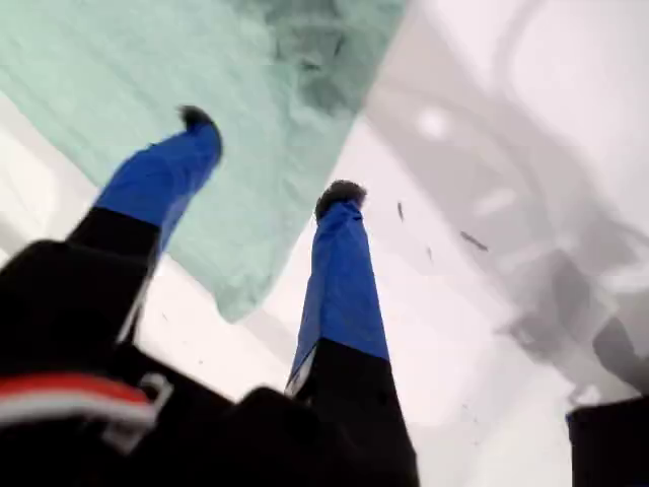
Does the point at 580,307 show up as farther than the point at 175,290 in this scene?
No

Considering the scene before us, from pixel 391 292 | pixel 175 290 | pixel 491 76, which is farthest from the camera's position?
pixel 175 290

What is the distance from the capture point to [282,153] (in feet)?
0.997

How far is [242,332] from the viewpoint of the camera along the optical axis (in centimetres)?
41.0

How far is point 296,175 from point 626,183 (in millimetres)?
175

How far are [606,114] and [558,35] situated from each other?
41 millimetres

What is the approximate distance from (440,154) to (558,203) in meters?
0.063

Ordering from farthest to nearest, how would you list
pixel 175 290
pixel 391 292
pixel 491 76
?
pixel 175 290 > pixel 391 292 > pixel 491 76

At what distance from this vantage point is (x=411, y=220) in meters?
0.293

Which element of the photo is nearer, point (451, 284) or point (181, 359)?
point (451, 284)

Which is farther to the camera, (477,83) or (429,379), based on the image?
(429,379)

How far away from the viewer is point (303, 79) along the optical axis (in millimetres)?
270

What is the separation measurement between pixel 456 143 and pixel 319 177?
0.085 metres

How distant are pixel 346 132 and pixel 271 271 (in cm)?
12.6

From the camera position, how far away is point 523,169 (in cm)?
25.1

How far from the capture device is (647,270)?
245 mm

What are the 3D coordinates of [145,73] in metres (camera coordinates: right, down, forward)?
(-0.113, -0.110, 0.323)

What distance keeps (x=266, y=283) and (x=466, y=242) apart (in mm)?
155

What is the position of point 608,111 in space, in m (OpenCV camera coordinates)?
(0.127, -0.059, 0.222)

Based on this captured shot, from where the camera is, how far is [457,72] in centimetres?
24.3

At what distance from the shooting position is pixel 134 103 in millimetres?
341

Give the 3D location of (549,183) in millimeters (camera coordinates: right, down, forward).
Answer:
(113, -30, 248)

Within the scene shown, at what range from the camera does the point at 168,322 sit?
0.453 metres
